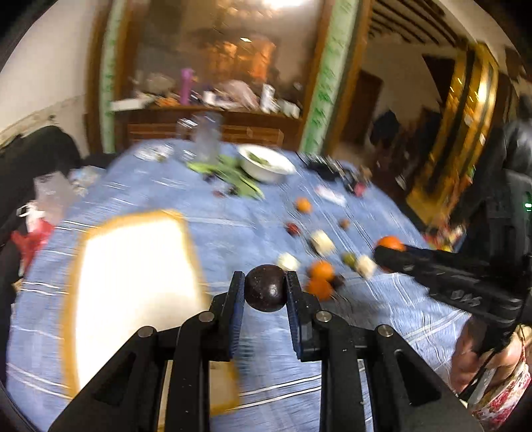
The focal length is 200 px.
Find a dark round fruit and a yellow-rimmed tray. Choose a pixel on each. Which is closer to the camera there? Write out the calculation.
Dark round fruit: pixel (265, 292), depth ~ 11.0 cm
Yellow-rimmed tray: pixel (133, 266), depth ~ 26.0 cm
Comparison: 11.0 < 26.0
Closer to the camera: dark round fruit
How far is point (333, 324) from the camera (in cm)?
7.2
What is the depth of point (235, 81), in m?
1.010
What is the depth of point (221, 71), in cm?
100.3
